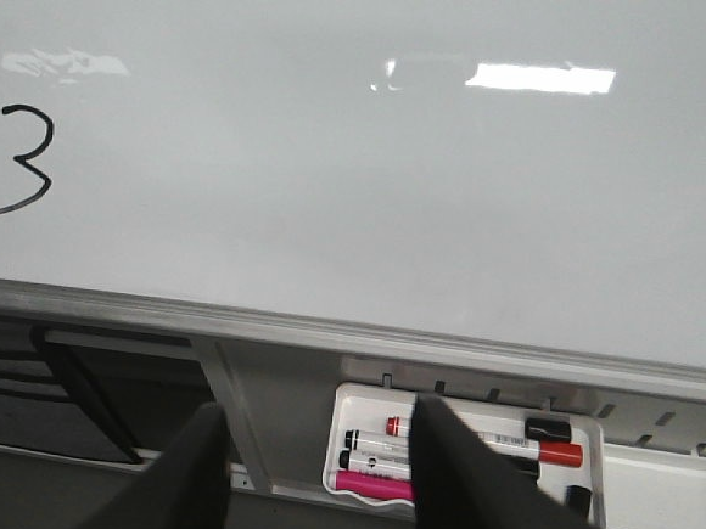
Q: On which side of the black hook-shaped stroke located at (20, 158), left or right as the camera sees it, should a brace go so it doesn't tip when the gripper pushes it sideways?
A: left
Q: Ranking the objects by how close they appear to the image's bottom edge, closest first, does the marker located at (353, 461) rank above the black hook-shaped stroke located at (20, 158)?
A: yes
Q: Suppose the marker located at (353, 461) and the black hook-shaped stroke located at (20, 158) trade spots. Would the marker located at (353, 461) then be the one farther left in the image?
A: yes
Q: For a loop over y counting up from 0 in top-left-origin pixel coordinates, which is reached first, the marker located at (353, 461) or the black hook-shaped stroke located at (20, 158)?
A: the black hook-shaped stroke
